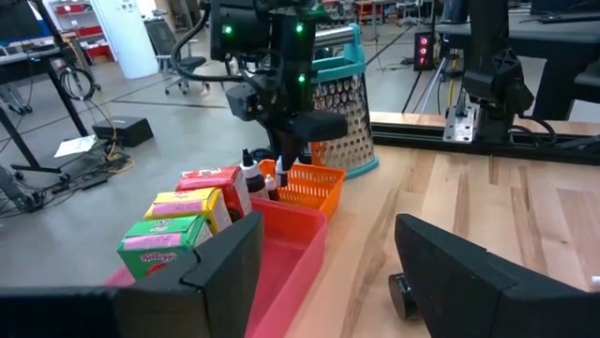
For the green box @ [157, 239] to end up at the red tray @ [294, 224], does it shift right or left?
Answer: Right
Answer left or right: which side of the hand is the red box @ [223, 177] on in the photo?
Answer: Left
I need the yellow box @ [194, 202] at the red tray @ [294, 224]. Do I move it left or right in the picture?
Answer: Right
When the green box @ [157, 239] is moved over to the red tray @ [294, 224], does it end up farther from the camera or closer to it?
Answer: Farther
